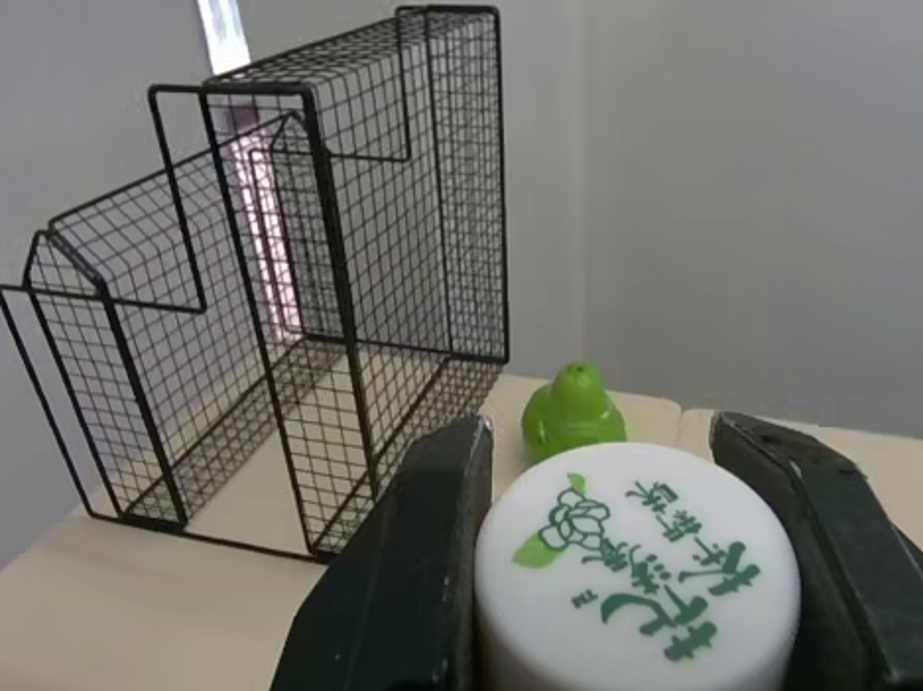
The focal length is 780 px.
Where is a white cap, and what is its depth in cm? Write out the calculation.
Pixel: (638, 571)
Edges: (481, 626), (796, 626)
Span in the image = 796 - 481 = 315 px
Actual span ≈ 2.8 cm
Distance = focal length × actual span / span in the image = 780 × 2.8 / 315 = 6.9 cm
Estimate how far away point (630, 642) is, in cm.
6.5
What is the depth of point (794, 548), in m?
0.073
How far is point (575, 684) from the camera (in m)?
0.063
